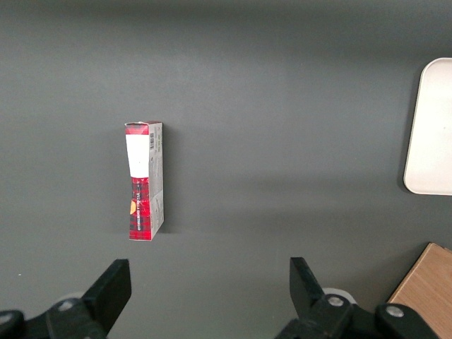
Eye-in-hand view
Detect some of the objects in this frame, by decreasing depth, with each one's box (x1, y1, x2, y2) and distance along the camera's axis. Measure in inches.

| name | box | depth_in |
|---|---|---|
| white tray | [404, 58, 452, 195] | 21.7 |
| brown wooden block | [388, 243, 452, 339] | 21.6 |
| red and white box | [125, 121, 164, 241] | 17.3 |

